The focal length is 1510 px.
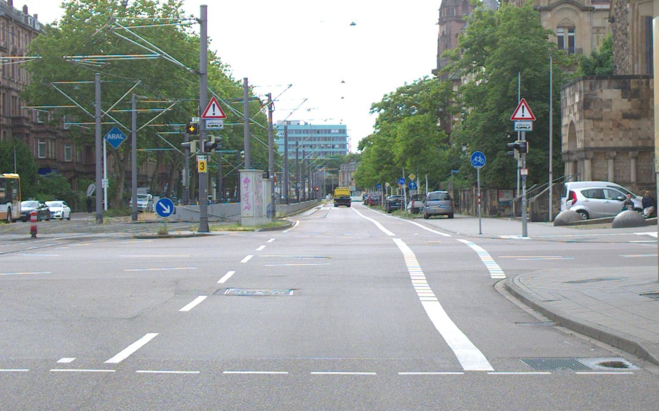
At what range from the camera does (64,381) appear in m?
11.6

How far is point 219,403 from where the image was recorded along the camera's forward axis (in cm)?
1055

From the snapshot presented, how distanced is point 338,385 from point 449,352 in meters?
2.79

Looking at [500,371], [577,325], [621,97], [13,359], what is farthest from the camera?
[621,97]

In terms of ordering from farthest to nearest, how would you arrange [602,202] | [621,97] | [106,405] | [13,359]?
[621,97]
[602,202]
[13,359]
[106,405]

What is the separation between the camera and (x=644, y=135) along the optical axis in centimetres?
7167

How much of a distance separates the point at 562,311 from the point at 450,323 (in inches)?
75.1

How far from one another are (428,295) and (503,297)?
1.13 m

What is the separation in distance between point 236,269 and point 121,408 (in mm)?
17738

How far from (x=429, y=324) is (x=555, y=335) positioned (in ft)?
5.95

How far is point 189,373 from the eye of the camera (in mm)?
12306

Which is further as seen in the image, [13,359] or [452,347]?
[452,347]

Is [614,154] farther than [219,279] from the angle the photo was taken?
Yes

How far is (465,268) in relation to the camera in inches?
1133

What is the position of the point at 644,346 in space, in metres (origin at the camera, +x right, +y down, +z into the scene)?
(2.89, 1.29, 13.84)

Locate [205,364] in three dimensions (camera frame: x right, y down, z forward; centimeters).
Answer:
(-107, 136, 1304)

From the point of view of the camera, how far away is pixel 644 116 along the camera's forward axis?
71546mm

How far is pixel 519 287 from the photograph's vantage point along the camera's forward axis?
77.3ft

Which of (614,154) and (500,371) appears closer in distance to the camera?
(500,371)

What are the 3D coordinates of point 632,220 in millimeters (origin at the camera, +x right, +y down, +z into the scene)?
(11018, 543, 54860)

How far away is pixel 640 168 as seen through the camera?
7204 centimetres

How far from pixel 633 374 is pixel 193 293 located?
1092 cm

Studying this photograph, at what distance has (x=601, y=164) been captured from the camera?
71832 mm
